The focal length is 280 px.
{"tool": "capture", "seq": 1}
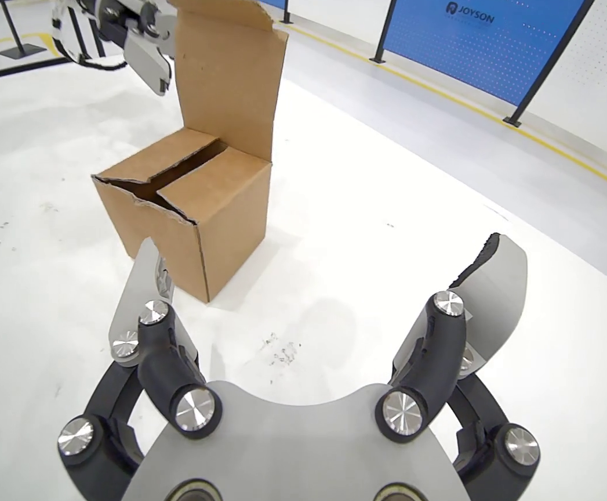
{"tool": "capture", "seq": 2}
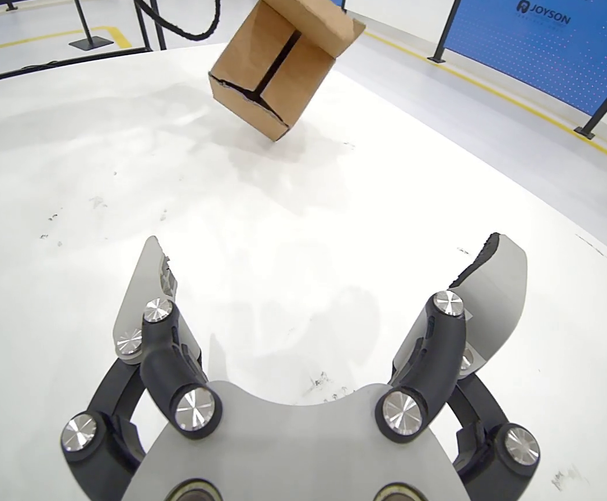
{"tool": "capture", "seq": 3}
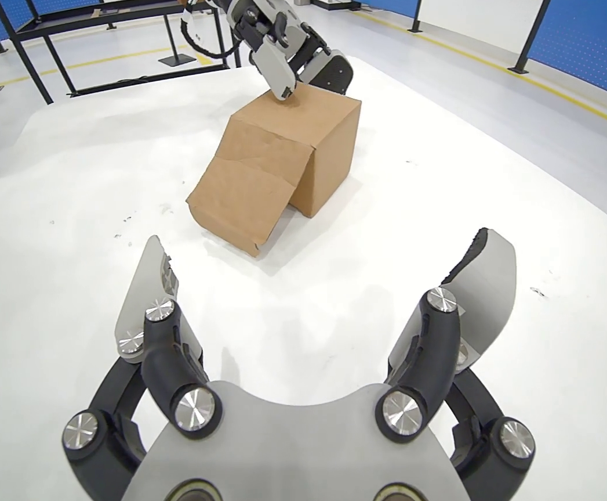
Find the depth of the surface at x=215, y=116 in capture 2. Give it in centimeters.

34.1 cm

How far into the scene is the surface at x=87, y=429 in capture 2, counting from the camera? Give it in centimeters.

7.0 cm

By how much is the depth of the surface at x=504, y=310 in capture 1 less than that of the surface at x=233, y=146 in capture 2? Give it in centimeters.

23.5 cm

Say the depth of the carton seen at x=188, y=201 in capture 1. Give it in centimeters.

15.9 cm

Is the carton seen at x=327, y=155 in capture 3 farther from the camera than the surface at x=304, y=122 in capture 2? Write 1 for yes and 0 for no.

0

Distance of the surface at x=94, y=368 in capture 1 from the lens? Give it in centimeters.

18.1 cm

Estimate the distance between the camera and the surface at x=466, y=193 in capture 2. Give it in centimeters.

29.2 cm

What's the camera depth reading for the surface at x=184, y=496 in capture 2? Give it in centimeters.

5.4 cm

